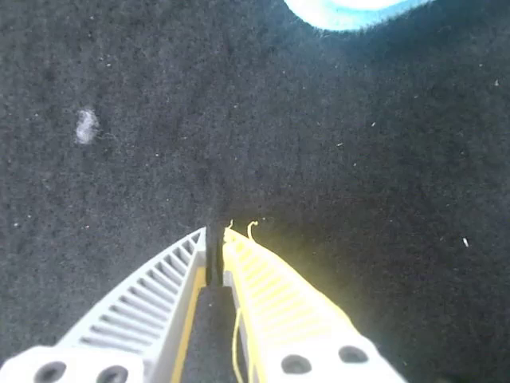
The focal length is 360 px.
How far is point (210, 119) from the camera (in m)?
0.15
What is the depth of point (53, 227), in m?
0.15
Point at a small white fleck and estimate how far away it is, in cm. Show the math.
Position in the image: (86, 124)
Edge pixels: (84, 144), (90, 109)
Apparent size = √((90 - 84)² + (144 - 109)²) = 36 px
Actual size ≈ 1.5 cm
Depth = focal length × actual size / apparent size = 360 × 1.5 / 36 = 15.0 cm
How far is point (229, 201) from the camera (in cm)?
14.6
